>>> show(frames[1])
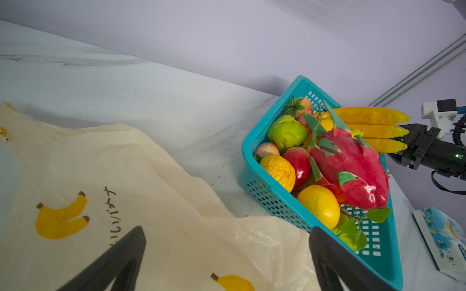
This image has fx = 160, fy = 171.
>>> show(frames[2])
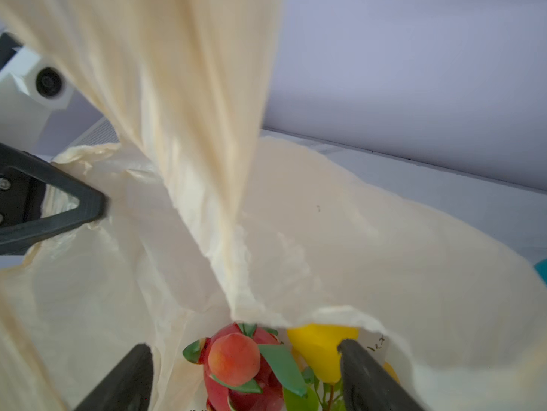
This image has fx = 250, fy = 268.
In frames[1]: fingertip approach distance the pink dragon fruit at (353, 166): 15 centimeters
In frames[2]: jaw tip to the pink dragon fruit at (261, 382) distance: 17 centimeters
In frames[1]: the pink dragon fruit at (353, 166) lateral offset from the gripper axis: 20 centimeters to the right
